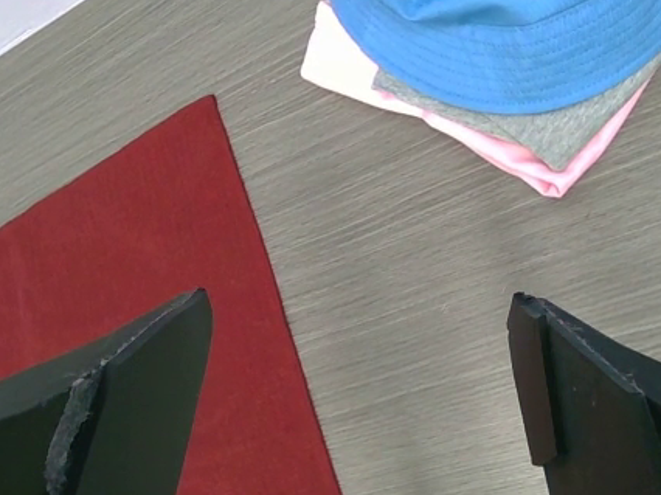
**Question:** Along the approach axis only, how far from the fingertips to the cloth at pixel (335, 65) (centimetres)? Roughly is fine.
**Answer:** 28 cm.

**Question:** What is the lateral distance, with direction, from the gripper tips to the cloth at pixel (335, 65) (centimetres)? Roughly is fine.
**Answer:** 2 cm left.

